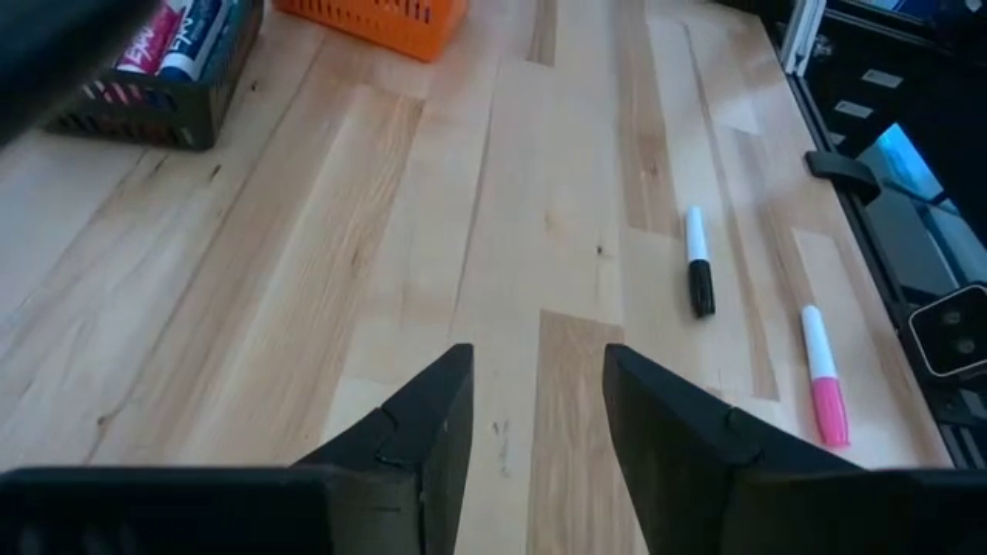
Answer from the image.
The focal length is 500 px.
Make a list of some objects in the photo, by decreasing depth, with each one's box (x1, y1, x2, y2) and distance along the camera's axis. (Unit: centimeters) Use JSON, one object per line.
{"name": "black and white marker", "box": [685, 207, 716, 318], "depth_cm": 28.7}
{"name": "blue marker", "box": [159, 0, 231, 82], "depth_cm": 28.3}
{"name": "pink marker", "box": [802, 305, 850, 447], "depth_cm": 25.0}
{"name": "black plastic basket", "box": [46, 0, 264, 151], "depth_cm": 23.4}

